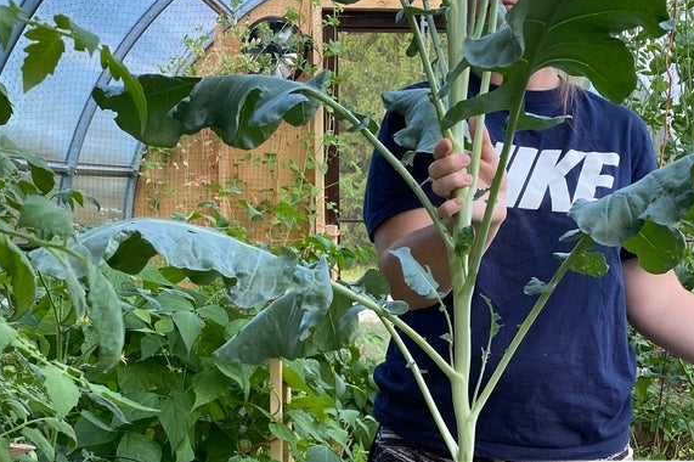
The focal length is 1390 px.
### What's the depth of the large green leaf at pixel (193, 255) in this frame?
That's 1706 millimeters.

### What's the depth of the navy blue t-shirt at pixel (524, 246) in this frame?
That's 2295 millimeters.

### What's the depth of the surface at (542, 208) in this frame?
That's 2308 millimeters.

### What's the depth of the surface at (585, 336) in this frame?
That's 2300 millimeters.

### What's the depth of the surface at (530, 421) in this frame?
That's 2261 millimeters.

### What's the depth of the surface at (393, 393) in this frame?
That's 2325 millimeters.

